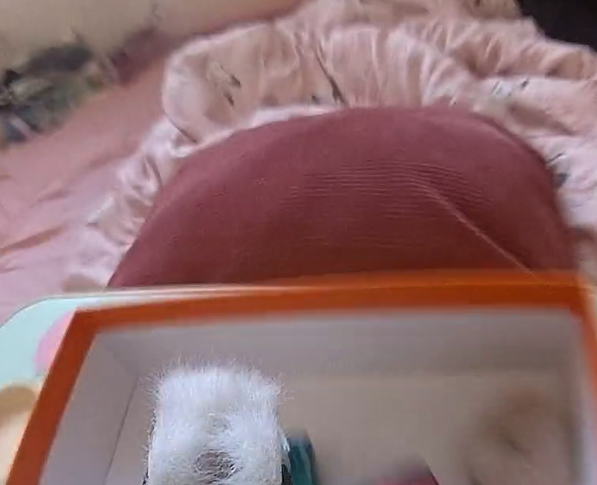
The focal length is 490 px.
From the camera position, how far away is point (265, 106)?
1.995ft

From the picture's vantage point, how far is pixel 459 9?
642 millimetres

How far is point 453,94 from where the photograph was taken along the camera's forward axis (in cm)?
45.5

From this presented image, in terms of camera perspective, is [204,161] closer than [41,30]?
Yes

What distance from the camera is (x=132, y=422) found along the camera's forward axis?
0.247 m

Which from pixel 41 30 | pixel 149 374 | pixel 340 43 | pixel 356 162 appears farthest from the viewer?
pixel 41 30

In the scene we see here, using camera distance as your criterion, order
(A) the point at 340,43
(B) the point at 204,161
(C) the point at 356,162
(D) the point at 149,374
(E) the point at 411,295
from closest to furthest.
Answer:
(E) the point at 411,295
(D) the point at 149,374
(C) the point at 356,162
(B) the point at 204,161
(A) the point at 340,43

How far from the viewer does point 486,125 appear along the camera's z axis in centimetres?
32.3

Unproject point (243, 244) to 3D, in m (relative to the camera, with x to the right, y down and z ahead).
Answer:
(-0.034, 0.001, 0.302)

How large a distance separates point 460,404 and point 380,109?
222mm

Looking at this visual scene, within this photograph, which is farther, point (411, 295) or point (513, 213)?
point (513, 213)

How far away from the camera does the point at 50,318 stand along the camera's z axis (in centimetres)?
34.1

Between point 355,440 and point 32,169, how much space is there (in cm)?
104.1

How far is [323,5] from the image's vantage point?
0.719m

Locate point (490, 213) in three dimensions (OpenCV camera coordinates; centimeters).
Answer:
(11.1, -2.1, 26.8)

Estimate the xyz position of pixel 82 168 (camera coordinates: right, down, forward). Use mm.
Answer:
(-427, -167, 923)

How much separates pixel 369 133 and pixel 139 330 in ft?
0.627

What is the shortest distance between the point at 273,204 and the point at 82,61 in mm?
1188

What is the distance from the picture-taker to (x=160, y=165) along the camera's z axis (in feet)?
1.946

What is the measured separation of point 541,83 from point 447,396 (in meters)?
0.411

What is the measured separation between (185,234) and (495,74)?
42.1 cm

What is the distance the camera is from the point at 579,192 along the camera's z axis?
354mm

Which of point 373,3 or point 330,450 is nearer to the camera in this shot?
point 330,450
